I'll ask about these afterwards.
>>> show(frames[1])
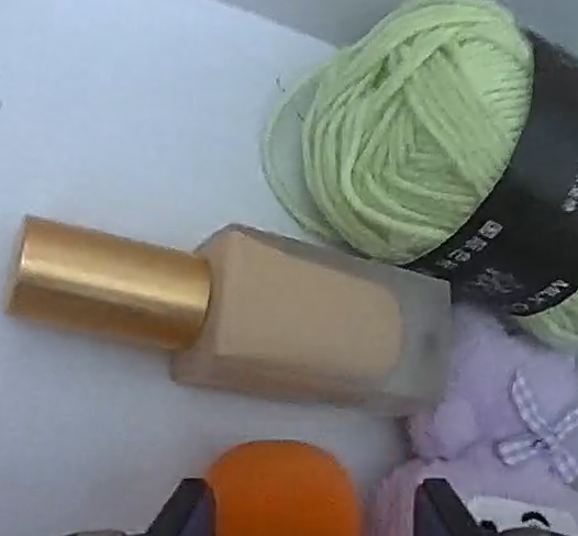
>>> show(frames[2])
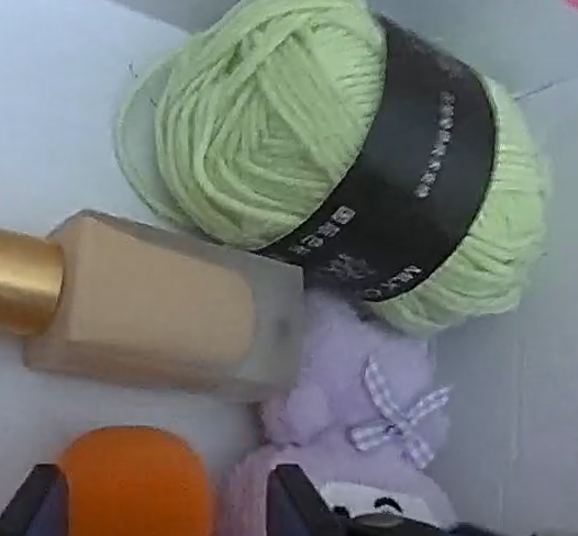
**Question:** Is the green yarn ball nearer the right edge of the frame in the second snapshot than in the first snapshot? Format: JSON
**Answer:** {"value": "no"}

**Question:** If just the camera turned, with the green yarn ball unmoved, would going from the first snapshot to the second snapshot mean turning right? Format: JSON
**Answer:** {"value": "yes"}

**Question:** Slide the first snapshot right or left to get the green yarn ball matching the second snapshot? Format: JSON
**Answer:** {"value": "left"}

